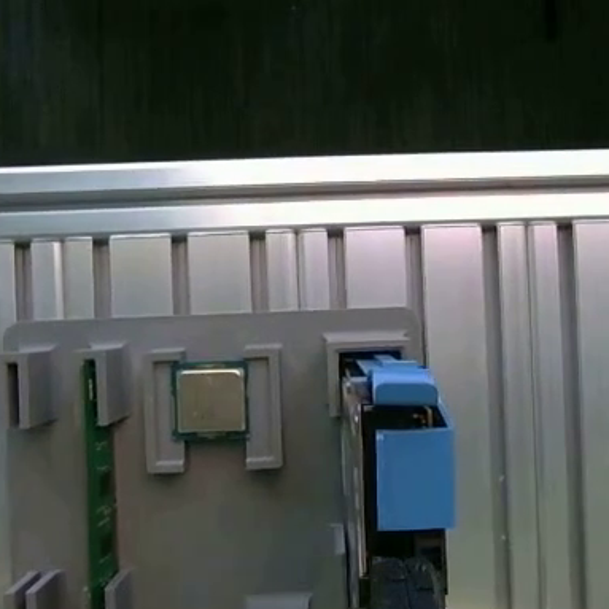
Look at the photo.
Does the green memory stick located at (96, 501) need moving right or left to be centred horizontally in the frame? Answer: Right
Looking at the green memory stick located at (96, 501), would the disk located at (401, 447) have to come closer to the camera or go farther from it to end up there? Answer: Farther
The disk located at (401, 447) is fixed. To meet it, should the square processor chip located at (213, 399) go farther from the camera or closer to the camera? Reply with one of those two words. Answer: Closer
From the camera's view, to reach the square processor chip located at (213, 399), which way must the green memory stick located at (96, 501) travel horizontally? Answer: Right
